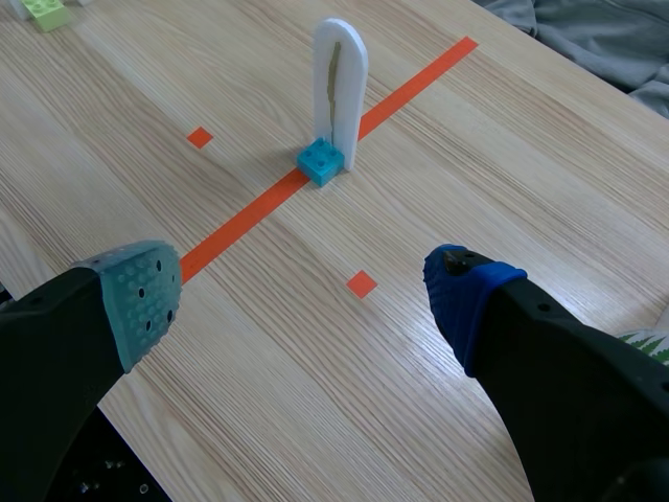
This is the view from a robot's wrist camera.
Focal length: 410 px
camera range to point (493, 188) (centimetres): 40
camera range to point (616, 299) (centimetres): 36
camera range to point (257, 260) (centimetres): 35
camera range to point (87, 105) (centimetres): 41
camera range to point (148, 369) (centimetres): 31
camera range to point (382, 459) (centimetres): 29
